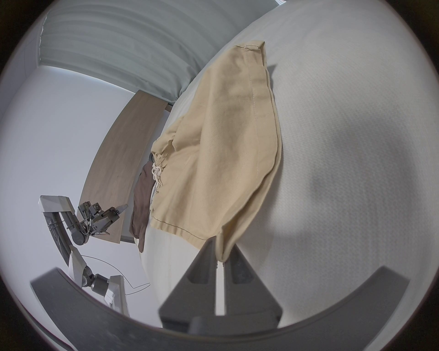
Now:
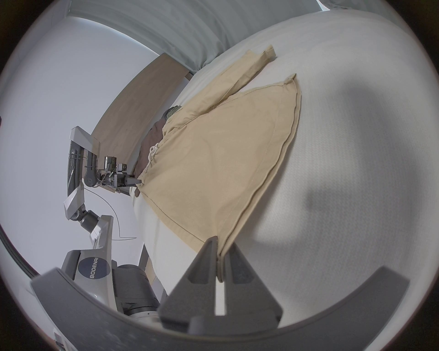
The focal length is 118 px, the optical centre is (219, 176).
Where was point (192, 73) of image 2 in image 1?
[171, 103]
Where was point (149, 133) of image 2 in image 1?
[139, 180]
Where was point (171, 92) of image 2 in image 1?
[154, 128]
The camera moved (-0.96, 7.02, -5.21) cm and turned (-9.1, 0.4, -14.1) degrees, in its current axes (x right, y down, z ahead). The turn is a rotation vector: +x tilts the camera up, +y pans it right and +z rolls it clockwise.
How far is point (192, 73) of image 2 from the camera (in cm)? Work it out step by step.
Match in image 1: (171, 103)
Lens distortion: too large to triangulate
Depth by eye ≈ 109.7 cm
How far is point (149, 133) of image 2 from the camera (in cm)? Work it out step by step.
Match in image 1: (139, 180)
Lens distortion: too large to triangulate
Depth by eye ≈ 57.2 cm
